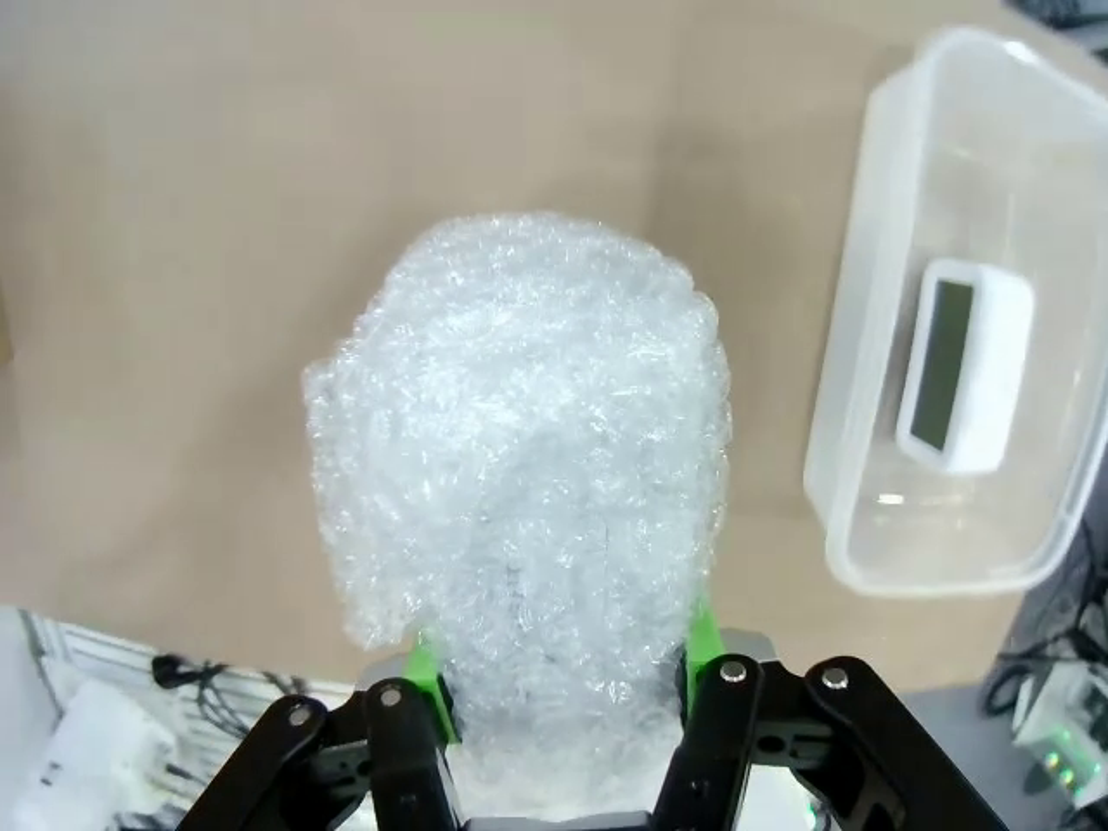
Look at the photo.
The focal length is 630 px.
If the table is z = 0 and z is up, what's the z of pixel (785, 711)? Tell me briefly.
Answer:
It's 30.2 cm up.
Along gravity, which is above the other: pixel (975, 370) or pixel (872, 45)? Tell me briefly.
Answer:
Pixel (975, 370) is higher.
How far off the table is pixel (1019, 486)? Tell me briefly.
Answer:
It's 5.6 cm up.
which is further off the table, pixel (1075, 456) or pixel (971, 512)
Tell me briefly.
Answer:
It's pixel (1075, 456).
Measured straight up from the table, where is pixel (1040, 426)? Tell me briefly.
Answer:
Its height is 5.3 cm.
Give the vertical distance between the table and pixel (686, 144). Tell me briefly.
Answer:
Its height is 0.0 cm.
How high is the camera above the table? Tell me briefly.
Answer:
The camera is at 37.8 cm.
